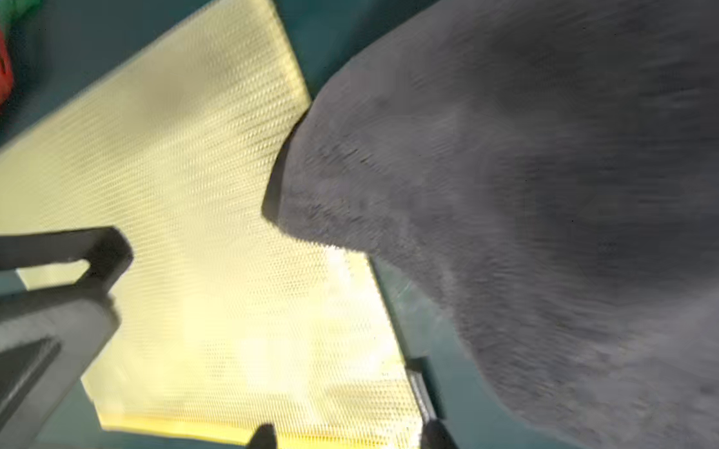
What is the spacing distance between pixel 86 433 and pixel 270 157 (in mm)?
404

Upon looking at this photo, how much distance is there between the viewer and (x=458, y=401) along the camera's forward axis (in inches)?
8.87

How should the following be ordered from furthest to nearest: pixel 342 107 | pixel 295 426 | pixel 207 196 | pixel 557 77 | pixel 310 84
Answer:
pixel 295 426
pixel 207 196
pixel 310 84
pixel 342 107
pixel 557 77

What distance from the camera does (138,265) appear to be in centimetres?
28.7

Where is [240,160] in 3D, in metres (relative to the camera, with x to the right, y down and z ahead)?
(-0.061, -0.031, 0.218)

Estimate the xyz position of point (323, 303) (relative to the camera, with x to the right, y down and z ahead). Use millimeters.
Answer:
(-20, 39, 233)

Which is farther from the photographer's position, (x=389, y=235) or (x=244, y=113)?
(x=244, y=113)

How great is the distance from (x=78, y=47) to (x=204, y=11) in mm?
97

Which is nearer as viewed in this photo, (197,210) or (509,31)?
(509,31)

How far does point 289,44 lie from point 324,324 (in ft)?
0.447

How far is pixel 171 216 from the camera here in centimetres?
25.4

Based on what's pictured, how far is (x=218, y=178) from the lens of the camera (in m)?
0.228

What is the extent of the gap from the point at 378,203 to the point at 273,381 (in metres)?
0.162

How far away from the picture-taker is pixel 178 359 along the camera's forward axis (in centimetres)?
31.1

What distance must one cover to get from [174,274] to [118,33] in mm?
137

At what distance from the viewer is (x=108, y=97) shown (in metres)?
0.237

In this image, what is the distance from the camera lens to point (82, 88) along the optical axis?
0.243 meters

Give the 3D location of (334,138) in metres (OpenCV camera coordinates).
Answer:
(-0.010, -0.031, 0.163)

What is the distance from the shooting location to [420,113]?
147 mm

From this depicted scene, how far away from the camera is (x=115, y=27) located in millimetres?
216

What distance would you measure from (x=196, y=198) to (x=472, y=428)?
0.612ft

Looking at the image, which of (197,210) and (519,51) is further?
(197,210)

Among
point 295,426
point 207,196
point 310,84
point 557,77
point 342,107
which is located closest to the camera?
point 557,77
